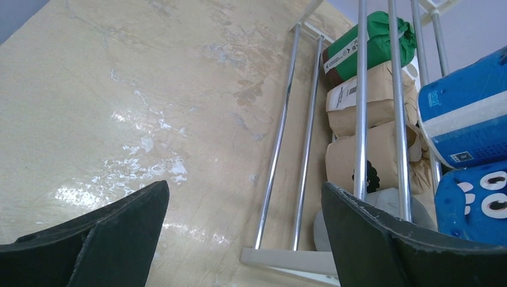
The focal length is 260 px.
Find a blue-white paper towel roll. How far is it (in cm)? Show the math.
Location: (461, 101)
Edge pixels: (462, 69), (462, 167)
Size in pixels = 167 − 69 = 98 px
Actual size ≈ 10.0 cm
Distance from the camera = focal length × actual size ÷ size in pixels = 260 × 10.0 ÷ 98 = 26.5 cm
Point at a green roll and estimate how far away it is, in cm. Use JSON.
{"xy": [340, 53], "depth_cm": 46.0}
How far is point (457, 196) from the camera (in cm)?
23.3
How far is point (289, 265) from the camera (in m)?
0.25
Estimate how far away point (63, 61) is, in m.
0.31
